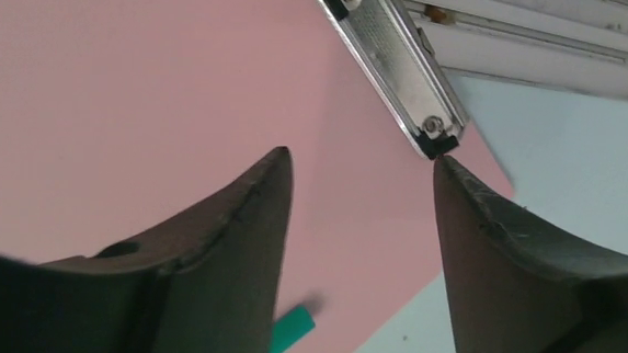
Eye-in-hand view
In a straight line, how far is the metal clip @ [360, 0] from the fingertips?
75 mm
